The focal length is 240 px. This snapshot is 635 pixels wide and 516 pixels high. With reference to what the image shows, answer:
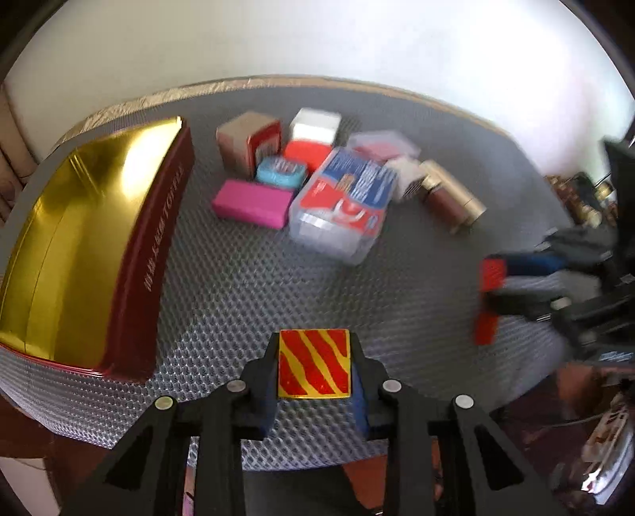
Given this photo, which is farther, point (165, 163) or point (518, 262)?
point (165, 163)

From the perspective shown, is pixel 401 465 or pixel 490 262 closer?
pixel 401 465

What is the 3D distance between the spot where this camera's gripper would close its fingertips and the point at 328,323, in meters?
0.04

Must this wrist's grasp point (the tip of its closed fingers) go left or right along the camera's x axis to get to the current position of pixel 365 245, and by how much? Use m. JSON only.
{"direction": "right", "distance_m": 0.038}

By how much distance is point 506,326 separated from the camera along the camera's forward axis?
0.575 ft

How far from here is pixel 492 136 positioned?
1.232ft

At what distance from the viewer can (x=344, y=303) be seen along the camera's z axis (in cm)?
17.0

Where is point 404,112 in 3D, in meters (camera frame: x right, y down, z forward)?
(0.164, -0.280, 0.334)

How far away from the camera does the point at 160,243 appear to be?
15.9 cm

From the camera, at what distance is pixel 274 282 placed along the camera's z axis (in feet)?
0.57

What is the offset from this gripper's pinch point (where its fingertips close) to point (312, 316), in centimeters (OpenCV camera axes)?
(0.1, -0.5, 3.4)

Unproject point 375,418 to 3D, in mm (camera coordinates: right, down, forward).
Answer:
(21, 46, 65)

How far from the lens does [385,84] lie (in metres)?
0.41

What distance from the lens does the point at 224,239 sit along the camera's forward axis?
0.19 meters

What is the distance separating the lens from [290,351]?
3.96 inches

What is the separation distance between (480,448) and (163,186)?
0.770 ft

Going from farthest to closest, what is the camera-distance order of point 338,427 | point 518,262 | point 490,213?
point 490,213 → point 338,427 → point 518,262

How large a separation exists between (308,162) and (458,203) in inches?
6.01

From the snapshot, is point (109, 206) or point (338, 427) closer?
point (338, 427)

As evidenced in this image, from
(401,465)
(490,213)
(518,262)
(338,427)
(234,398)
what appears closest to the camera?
(401,465)

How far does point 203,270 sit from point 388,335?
0.14 meters

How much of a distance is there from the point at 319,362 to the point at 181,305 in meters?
0.12

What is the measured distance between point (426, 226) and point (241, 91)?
0.37m

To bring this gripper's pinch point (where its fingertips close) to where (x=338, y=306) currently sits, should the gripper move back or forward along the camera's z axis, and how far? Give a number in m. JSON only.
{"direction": "forward", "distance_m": 0.038}

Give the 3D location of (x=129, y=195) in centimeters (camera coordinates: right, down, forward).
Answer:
(-19.5, -8.4, 20.1)

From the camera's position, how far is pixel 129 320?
0.363 ft

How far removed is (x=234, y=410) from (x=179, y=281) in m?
0.13
